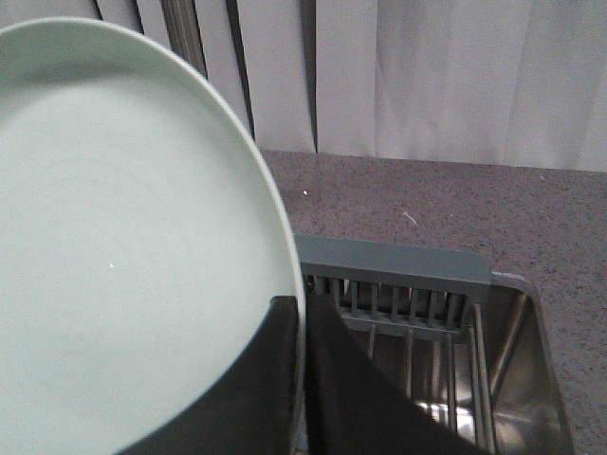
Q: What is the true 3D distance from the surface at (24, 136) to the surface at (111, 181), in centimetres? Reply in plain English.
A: The vector from the surface at (24, 136) to the surface at (111, 181) has a length of 4.2 centimeters.
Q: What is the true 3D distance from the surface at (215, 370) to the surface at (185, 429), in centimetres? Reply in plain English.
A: The vector from the surface at (215, 370) to the surface at (185, 429) has a length of 8.1 centimeters.
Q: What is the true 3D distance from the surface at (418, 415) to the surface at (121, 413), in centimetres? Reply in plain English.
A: The vector from the surface at (418, 415) to the surface at (121, 413) has a length of 11.2 centimeters.
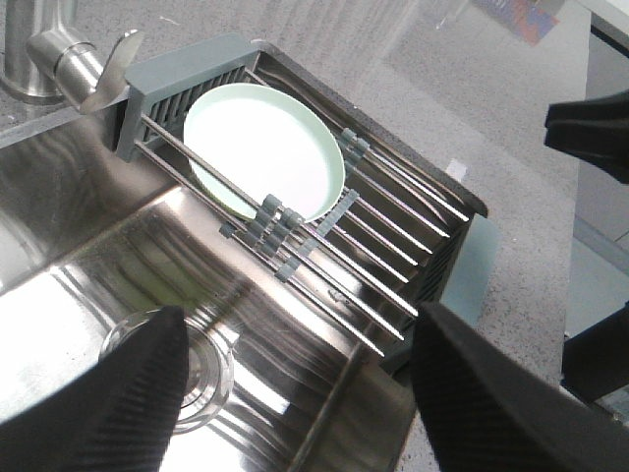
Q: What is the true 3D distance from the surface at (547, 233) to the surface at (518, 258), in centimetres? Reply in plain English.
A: The vector from the surface at (547, 233) to the surface at (518, 258) has a length of 9.0 centimeters.
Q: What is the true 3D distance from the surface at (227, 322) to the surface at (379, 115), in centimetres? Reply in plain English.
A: The vector from the surface at (227, 322) to the surface at (379, 115) has a length of 31.2 centimeters.
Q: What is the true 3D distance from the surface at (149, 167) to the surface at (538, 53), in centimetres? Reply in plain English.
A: The vector from the surface at (149, 167) to the surface at (538, 53) has a length of 94.6 centimeters.
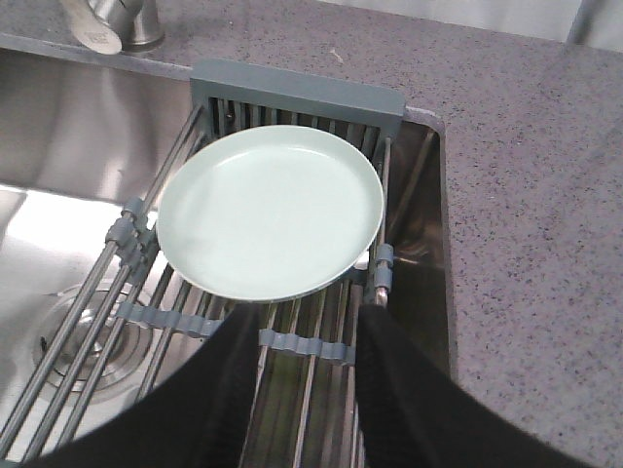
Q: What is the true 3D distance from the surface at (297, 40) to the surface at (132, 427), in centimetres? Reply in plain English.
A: The vector from the surface at (297, 40) to the surface at (132, 427) has a length of 48.0 centimeters.
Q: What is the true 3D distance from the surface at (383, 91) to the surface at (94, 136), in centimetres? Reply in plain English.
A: The vector from the surface at (383, 91) to the surface at (94, 136) has a length of 30.7 centimeters.
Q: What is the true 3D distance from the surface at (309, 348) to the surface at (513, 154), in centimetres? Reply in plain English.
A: The vector from the surface at (309, 348) to the surface at (513, 154) has a length of 23.2 centimeters.
